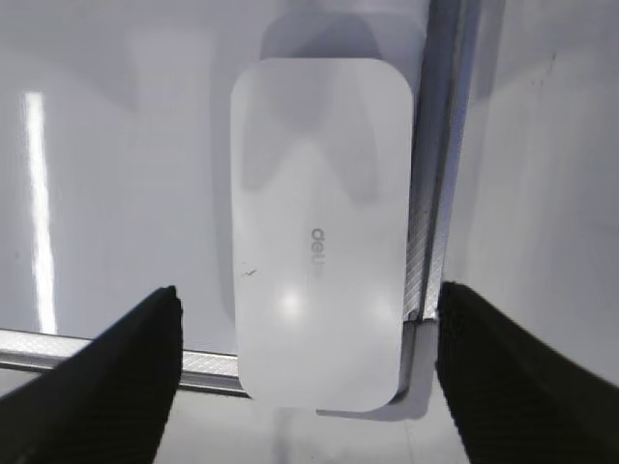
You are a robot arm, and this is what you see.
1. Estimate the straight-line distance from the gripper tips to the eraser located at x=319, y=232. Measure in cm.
5.8 centimetres
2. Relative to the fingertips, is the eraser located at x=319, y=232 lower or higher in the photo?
higher
